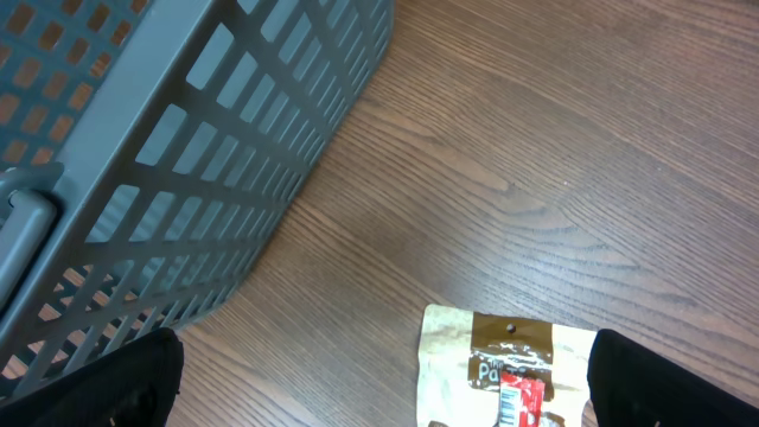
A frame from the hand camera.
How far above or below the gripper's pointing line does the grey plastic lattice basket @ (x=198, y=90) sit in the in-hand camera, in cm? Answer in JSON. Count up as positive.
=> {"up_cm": 4.9}
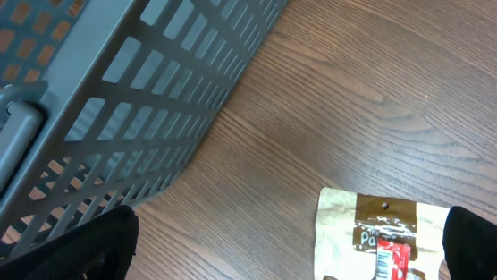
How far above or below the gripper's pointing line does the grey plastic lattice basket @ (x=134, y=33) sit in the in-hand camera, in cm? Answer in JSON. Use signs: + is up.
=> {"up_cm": 4.8}
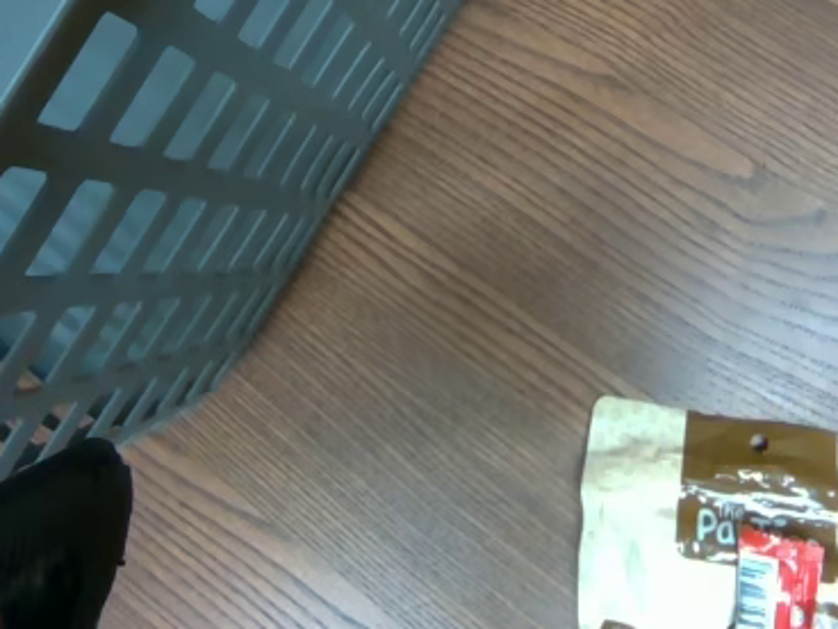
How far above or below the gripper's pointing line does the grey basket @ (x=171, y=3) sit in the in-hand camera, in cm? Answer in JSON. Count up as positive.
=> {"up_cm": 4.4}
